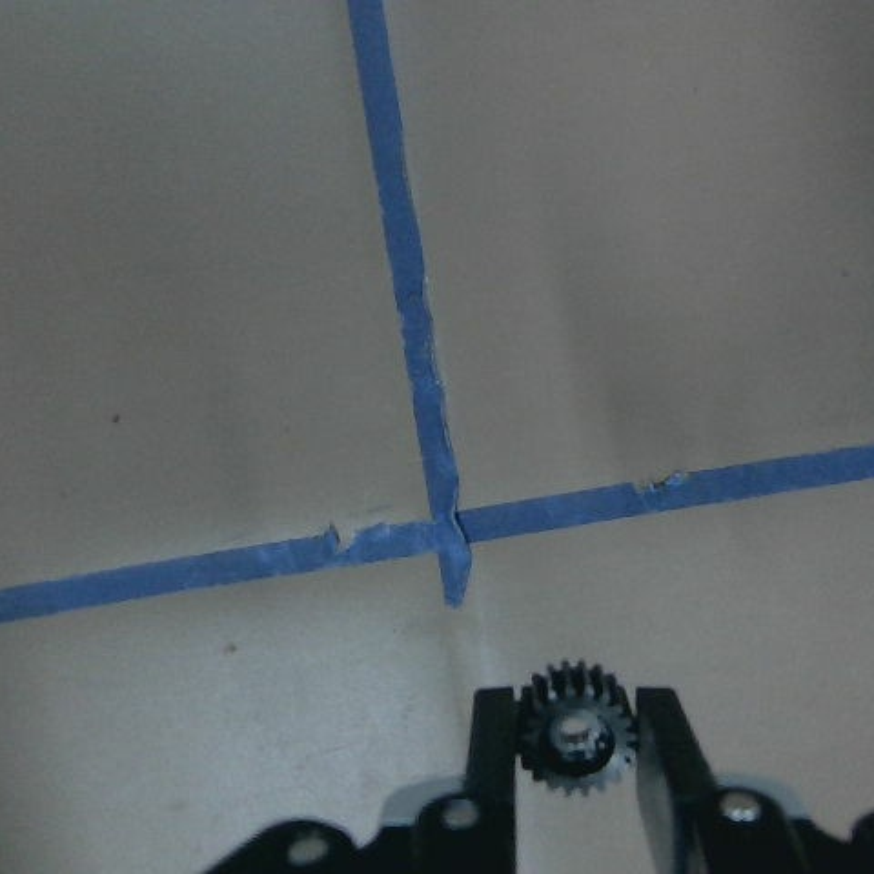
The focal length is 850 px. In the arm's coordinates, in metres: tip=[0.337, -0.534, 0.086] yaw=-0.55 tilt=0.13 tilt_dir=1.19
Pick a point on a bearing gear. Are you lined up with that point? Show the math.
Bearing gear: at (576, 723)
Where the gripper would land: (575, 741)
Offset right in the image ≈ 0.000 m
Offset up in the image ≈ 0.004 m
Image right, in the arm's axes = (cos(yaw), sin(yaw)) = (cos(-0.55), sin(-0.55)) = (0.853, -0.523)
Image up, in the arm's axes = (-sin(yaw), cos(yaw)) = (0.523, 0.853)
Move = offset right × image right + offset up × image up = 0.000 × (0.853, -0.523) + 0.004 × (0.523, 0.853) = (0.002, 0.003) m
Target = tip + move = (0.337, -0.534) + (0.002, 0.003) = (0.339, -0.531) m
Length of the move = √(0.002² + 0.003²) = 0.004 m
Lined up (within 0.02 m)? 0.004 < 0.02, so yes
